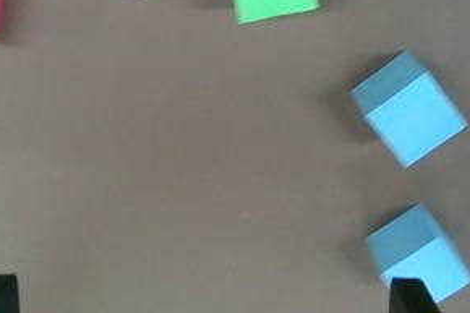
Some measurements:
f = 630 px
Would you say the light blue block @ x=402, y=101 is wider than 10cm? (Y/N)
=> N.
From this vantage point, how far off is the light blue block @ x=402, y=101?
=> 50.3cm.
